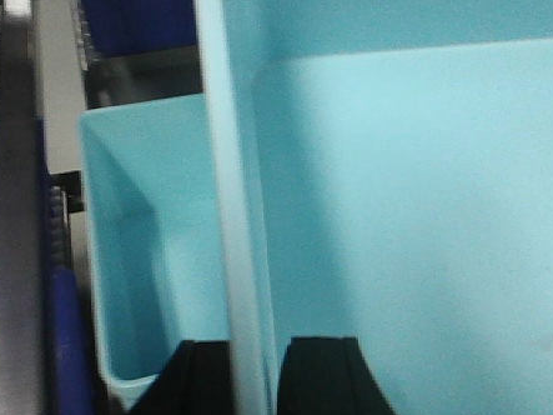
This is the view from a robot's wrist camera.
Prompt: ok so pixel (242, 61) and pixel (297, 294), which one is further away from the camera in this shot
Response: pixel (297, 294)

Prompt: How far does pixel (249, 190) sit from pixel (242, 61), in cm?
Response: 4.7 cm

Prompt: Which one is more in the foreground, pixel (267, 119) or pixel (141, 165)?
Response: pixel (267, 119)

